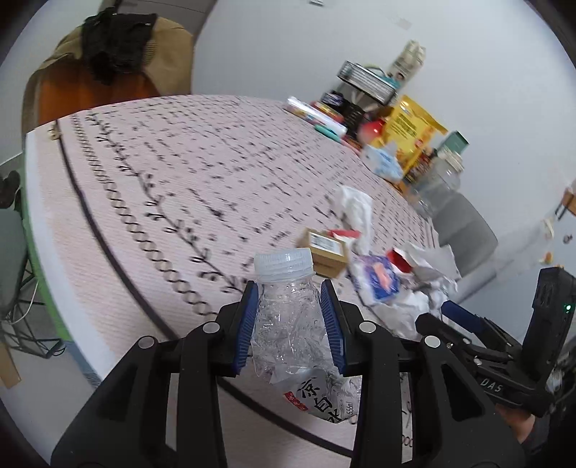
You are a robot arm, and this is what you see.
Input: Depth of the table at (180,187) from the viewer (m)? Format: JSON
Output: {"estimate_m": 0.203}
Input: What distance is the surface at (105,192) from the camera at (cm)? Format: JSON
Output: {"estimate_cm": 15.1}
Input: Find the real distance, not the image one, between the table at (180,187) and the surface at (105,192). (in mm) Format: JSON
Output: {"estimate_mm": 80}
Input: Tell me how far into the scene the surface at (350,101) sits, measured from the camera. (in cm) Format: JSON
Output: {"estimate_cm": 82.8}
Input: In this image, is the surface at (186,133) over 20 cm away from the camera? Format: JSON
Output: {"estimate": true}
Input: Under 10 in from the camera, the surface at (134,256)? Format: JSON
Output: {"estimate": true}
